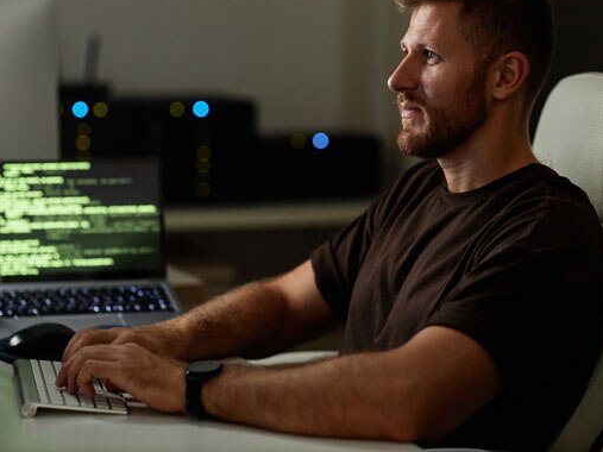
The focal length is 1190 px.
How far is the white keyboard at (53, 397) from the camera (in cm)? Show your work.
Opposite edges: (19, 404), (125, 401)
True span: about 13.1 cm
Span in pixels = sqrt((125 - 19)^2 + (404 - 401)^2) = 106 px
Distance from the camera = focal length * true span / span in pixels = 1190 * 13.1 / 106 = 147.1 cm
